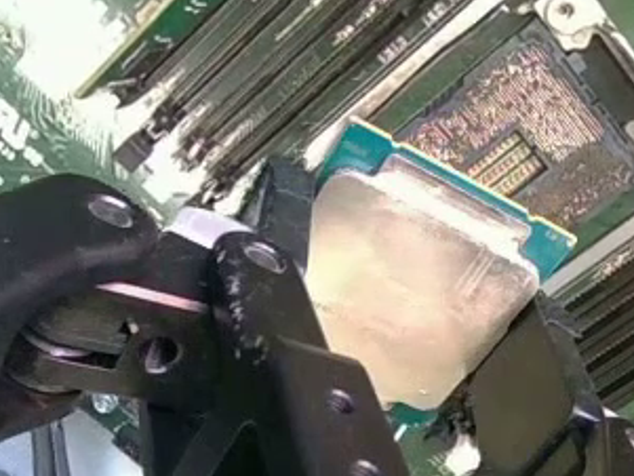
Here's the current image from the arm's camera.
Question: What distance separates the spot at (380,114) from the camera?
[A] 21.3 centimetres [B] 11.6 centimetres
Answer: A

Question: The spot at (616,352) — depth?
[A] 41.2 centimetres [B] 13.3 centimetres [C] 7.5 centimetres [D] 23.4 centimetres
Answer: D

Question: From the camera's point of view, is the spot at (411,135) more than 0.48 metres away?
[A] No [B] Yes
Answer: A

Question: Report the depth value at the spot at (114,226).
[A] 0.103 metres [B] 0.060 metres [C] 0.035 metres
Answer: A

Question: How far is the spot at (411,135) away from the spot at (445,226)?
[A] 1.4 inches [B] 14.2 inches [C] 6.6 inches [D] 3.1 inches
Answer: D

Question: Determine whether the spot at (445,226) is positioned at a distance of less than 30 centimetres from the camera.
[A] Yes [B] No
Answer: A

